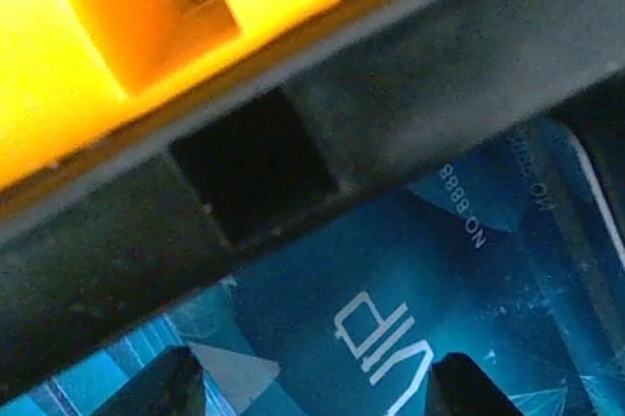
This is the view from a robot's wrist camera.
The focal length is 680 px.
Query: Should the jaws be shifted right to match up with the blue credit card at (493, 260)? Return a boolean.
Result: true
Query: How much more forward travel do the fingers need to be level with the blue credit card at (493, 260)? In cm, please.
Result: 3.2
